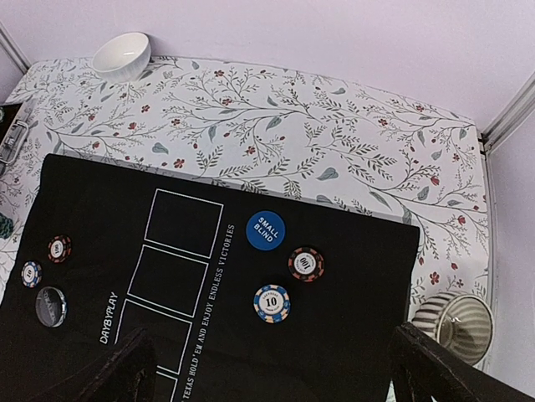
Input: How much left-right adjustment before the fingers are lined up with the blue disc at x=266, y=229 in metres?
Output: Best guess: 0.004 metres left.
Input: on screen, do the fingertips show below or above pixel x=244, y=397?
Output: The fingertips appear above pixel x=244, y=397 in the image.
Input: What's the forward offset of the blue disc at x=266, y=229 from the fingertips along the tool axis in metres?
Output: That'd be 0.238 metres.
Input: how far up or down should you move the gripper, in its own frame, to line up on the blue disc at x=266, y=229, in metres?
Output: Go 0.096 metres down.
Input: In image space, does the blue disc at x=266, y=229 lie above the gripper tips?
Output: Yes.
